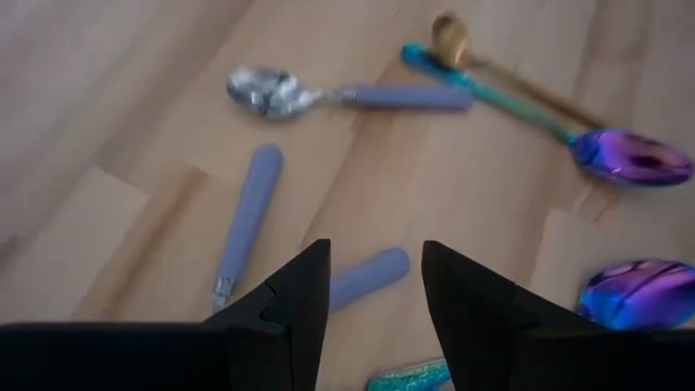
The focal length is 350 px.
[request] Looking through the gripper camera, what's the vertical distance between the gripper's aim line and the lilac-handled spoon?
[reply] 5.6 cm down
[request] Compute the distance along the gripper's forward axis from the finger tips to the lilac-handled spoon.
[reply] 8.1 cm
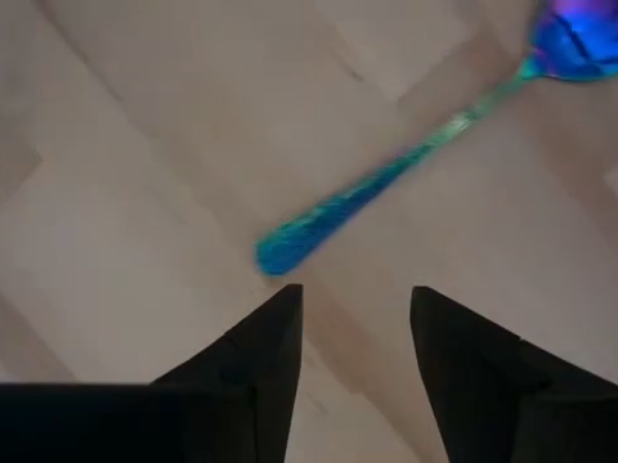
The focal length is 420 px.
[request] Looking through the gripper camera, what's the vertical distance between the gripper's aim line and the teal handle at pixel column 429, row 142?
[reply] 3.3 cm up
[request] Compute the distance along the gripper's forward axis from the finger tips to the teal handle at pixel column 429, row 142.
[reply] 8.0 cm
